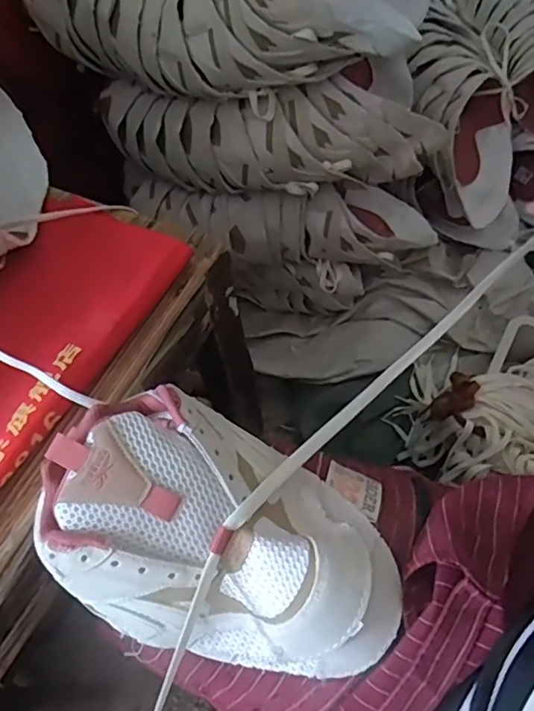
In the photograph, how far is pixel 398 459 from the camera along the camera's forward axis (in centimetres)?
80.4

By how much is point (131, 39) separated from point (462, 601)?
61.7cm

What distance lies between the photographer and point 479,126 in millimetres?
885

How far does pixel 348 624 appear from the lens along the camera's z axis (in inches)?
12.18

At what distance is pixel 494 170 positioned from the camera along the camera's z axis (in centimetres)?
90.1

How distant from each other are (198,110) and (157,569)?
53.9cm

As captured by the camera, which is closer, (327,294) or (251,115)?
(251,115)

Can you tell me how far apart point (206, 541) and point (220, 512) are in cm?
1.8

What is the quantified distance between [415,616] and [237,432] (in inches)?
6.06

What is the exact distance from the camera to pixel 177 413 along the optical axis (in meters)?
0.341

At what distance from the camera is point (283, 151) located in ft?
2.156

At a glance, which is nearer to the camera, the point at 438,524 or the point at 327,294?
the point at 438,524

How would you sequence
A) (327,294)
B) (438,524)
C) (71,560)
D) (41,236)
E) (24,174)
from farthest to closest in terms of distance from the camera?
(327,294) > (24,174) > (41,236) > (438,524) > (71,560)

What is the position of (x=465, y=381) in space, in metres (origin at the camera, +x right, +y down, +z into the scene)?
(0.243, 0.032, 0.687)

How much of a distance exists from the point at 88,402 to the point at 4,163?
259 millimetres

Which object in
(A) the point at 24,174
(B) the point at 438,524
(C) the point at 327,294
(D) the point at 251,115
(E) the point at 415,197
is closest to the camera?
(B) the point at 438,524

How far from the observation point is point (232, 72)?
1.923 feet

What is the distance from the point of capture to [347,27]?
1.768ft

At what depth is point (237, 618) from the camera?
33.1cm

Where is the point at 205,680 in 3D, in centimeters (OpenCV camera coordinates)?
(-4.1, 21.6, 37.3)

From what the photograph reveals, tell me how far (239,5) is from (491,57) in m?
0.500

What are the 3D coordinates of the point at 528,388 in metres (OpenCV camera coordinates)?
(0.322, 0.041, 0.692)

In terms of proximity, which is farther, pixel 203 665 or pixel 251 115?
pixel 251 115
